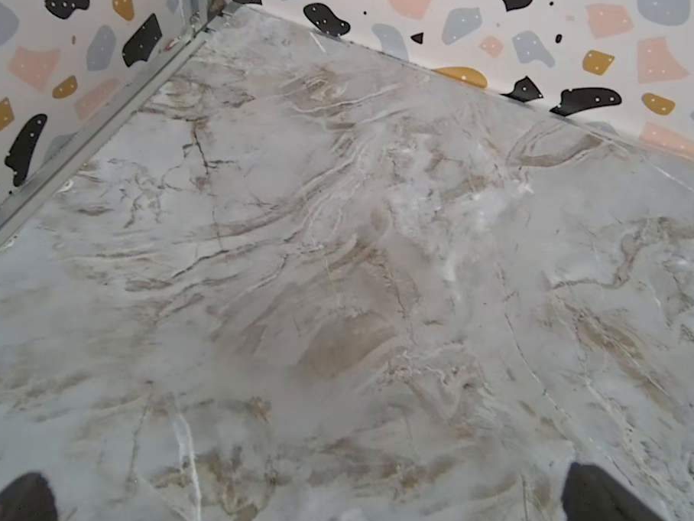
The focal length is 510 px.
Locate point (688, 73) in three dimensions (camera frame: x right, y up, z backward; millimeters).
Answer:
(271, 142, -421)

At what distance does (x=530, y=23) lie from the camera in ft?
1.409

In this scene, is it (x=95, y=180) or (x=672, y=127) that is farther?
(x=672, y=127)

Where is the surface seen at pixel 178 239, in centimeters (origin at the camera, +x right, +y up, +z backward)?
(-11.0, 1.3, -32.3)

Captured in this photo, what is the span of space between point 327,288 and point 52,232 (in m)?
0.178

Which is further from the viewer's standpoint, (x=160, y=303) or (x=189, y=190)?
(x=189, y=190)

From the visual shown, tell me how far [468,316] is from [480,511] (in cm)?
10.0

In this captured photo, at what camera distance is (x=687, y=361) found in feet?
1.084

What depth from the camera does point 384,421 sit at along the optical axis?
282 millimetres

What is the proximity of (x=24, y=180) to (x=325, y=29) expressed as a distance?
30.3 cm

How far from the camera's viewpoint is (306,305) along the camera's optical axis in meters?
0.311

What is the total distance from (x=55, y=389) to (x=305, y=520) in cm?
14.2

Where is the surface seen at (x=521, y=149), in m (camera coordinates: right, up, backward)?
(0.137, 0.084, -0.417)

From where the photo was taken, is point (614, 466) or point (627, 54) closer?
point (614, 466)

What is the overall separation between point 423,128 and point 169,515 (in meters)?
0.306

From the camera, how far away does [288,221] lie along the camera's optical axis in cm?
34.3

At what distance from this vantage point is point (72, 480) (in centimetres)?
24.5

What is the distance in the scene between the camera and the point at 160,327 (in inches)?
11.44

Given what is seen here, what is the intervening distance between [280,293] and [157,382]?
8.4cm

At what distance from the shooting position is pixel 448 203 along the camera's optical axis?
37.2cm

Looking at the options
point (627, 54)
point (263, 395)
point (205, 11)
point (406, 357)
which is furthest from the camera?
point (205, 11)

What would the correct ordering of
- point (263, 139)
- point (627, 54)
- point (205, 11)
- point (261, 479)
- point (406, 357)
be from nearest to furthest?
point (261, 479)
point (406, 357)
point (263, 139)
point (627, 54)
point (205, 11)

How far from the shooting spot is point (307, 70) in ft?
1.424
